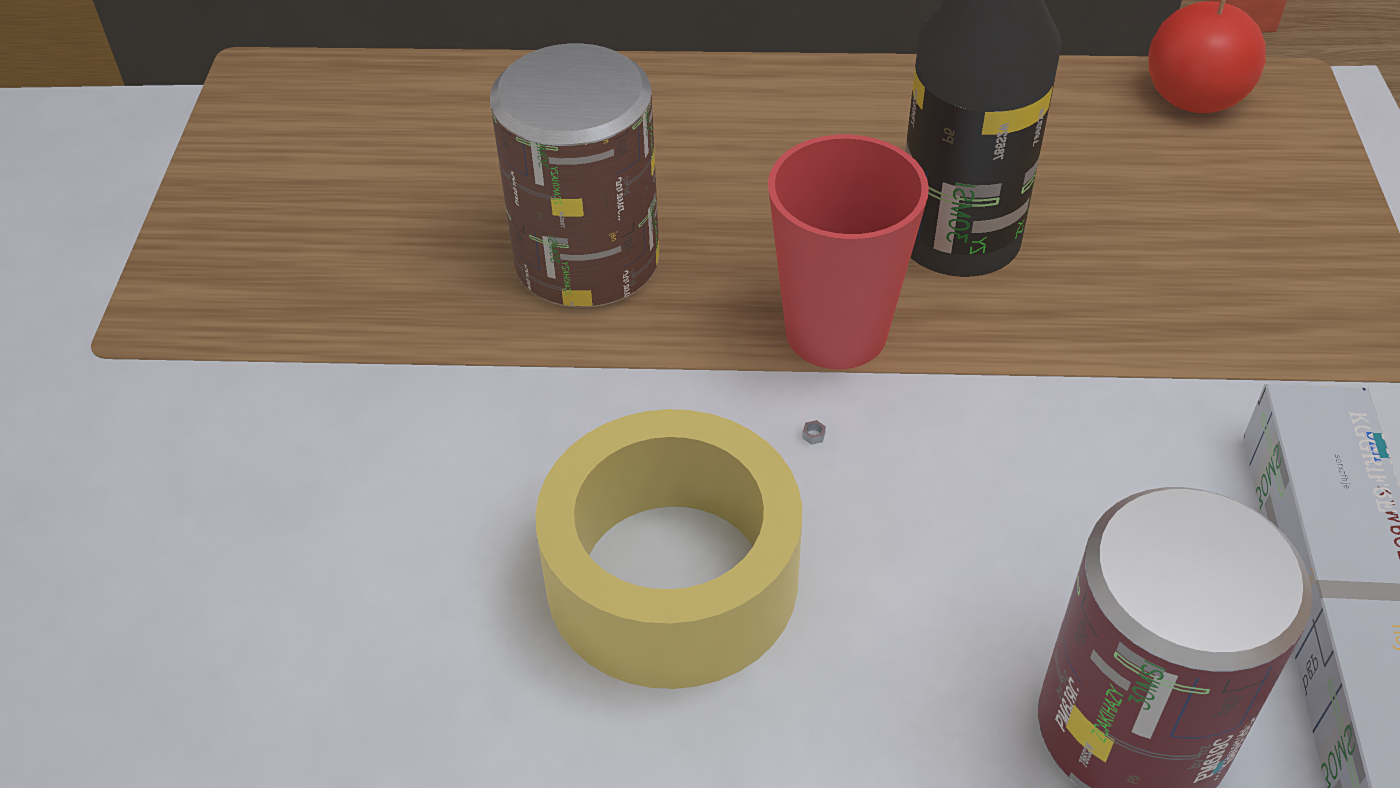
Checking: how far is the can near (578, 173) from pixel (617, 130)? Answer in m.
About 0.027 m
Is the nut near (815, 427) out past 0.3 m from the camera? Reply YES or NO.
YES
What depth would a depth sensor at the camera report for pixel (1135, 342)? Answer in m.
About 0.705 m
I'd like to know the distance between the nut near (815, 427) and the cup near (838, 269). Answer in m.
About 0.078 m
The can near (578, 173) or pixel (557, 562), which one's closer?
Pixel (557, 562)
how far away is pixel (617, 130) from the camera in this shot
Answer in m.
About 0.649 m
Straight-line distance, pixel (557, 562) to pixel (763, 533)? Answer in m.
About 0.082 m
